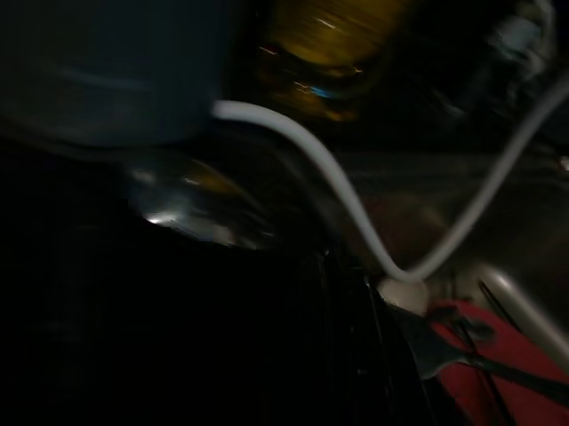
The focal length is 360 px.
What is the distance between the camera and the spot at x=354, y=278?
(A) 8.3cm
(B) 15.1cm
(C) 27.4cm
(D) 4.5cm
A
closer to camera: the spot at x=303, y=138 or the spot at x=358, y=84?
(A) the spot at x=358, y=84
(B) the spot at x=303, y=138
B
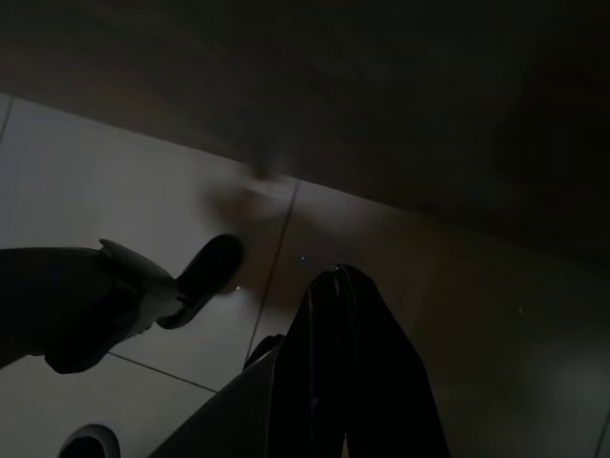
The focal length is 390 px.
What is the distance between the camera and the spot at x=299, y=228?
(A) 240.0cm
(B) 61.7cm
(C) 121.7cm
B
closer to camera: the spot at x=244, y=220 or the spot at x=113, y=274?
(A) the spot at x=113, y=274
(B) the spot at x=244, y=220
A
